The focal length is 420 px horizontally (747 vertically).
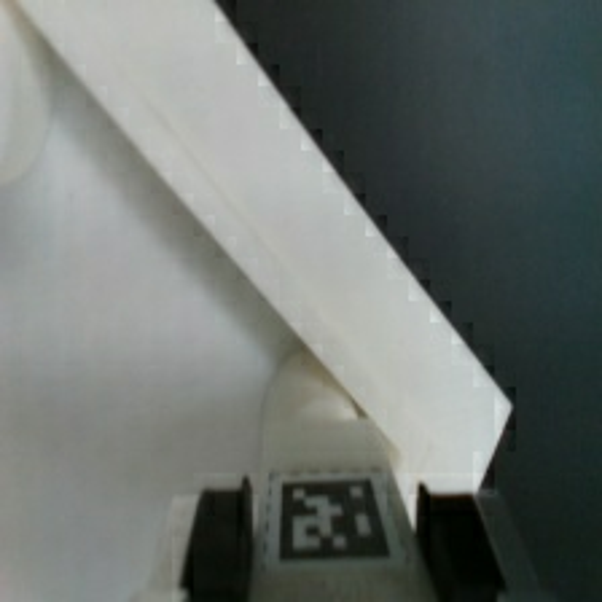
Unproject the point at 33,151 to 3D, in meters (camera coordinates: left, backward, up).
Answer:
(0.077, -0.121, 0.023)

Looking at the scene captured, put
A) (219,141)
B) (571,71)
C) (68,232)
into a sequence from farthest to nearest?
(571,71) > (68,232) > (219,141)

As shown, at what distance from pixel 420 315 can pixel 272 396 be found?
51mm

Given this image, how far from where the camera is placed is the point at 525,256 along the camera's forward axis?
0.530 ft

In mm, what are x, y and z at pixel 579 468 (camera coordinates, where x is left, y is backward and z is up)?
(-117, -181, -41)

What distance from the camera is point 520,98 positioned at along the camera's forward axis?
0.151 m

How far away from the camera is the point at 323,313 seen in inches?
4.76

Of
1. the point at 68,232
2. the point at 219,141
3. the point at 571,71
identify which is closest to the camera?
the point at 219,141

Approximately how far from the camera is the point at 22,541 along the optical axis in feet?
0.473

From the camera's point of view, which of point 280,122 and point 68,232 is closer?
point 280,122

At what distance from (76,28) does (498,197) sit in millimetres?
137

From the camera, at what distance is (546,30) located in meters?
0.149

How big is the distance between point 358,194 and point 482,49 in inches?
1.99

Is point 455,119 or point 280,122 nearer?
point 280,122

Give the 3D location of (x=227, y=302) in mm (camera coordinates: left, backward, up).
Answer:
(26, -142, -1)

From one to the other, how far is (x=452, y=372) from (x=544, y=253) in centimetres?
6.0

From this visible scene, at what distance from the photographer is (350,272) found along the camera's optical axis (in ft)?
0.394

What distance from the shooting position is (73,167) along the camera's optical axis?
0.421 feet

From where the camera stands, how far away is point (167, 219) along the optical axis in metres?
0.135

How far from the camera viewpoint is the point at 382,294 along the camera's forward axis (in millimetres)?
123

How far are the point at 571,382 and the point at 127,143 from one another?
17.4 cm

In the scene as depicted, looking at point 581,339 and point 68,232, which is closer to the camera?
point 68,232

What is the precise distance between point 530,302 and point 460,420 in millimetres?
53
